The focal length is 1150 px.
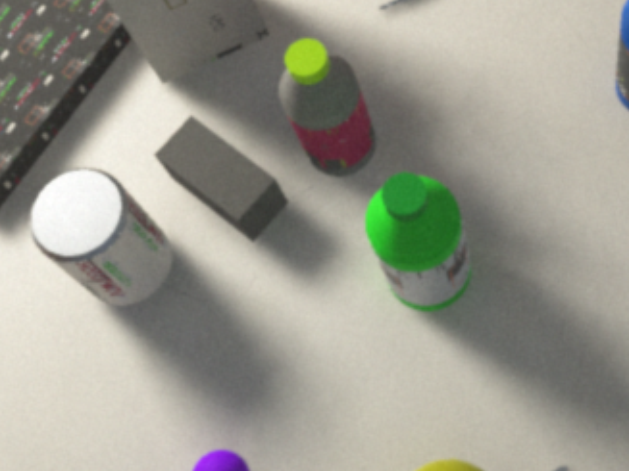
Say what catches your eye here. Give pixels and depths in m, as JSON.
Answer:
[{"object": "bottle", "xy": [326, 108], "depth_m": 0.835}, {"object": "can", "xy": [100, 237], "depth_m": 0.830}]

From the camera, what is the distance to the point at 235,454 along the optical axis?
2.754 feet

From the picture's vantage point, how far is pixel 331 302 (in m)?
0.896

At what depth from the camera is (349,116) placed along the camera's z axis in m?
0.853

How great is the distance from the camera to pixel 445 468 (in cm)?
77.3

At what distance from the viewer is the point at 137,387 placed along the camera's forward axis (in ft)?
2.961

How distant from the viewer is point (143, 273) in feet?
2.922

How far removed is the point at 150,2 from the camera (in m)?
0.897
